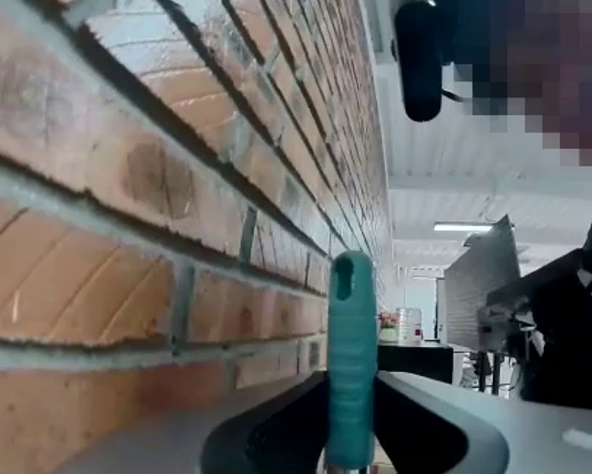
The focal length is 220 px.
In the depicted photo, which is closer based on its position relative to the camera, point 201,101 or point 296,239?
point 201,101

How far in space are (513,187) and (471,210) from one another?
878 mm

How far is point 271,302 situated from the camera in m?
0.212

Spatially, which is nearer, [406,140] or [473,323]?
[473,323]

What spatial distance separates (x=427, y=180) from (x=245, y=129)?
2855mm

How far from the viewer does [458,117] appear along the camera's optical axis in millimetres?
1541

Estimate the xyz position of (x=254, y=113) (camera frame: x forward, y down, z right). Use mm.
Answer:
(189, -109, -40)

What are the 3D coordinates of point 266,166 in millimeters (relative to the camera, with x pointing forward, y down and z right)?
(209, -66, -29)

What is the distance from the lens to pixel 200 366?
0.130m

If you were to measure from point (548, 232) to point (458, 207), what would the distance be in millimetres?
2255

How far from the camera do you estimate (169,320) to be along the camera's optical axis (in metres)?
0.117

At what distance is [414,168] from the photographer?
92.91 inches

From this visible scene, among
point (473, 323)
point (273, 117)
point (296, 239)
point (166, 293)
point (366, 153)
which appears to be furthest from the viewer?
point (473, 323)

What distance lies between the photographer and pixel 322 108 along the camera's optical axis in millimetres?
347

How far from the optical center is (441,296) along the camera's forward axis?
6.567 feet

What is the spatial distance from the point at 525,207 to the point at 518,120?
186.4 centimetres

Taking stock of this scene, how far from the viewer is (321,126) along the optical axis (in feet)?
1.121

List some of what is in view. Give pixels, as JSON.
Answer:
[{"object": "teal end grip", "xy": [352, 344]}]
